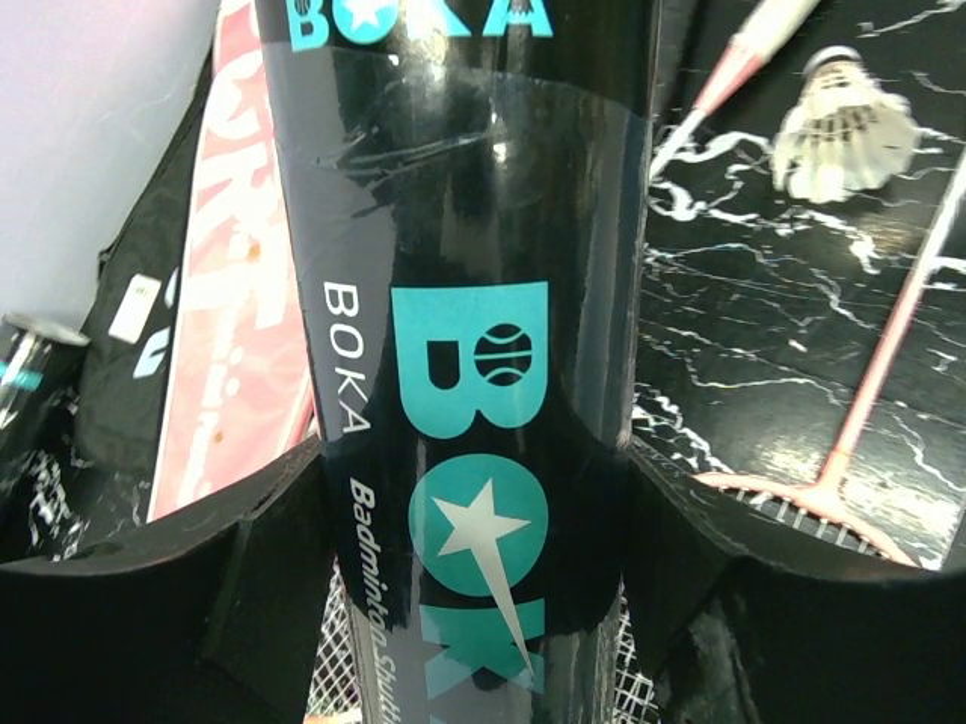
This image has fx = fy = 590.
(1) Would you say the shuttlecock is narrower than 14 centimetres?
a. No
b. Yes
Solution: b
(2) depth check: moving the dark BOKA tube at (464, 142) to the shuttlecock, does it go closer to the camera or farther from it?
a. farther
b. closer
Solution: a
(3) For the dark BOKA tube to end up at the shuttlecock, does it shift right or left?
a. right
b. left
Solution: a
